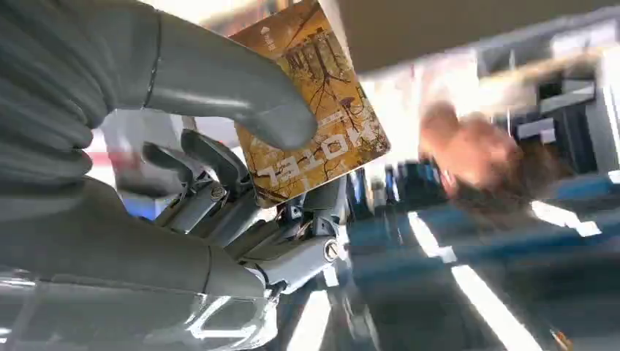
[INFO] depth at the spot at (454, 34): 19 cm
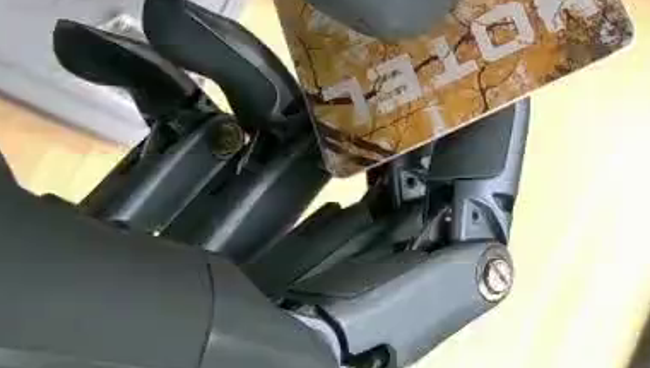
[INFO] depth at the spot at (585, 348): 37 cm
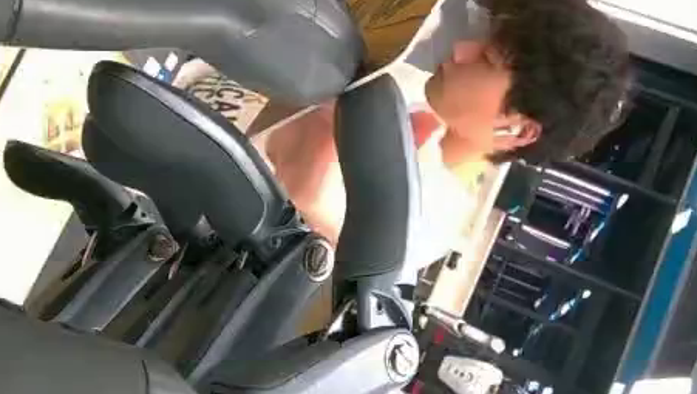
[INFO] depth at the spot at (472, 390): 409 cm
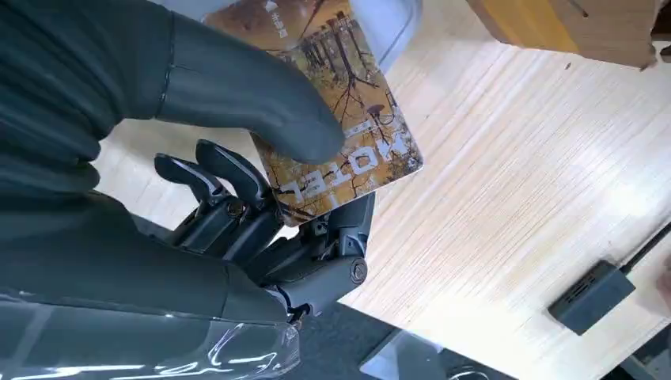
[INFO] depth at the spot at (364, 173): 12 cm
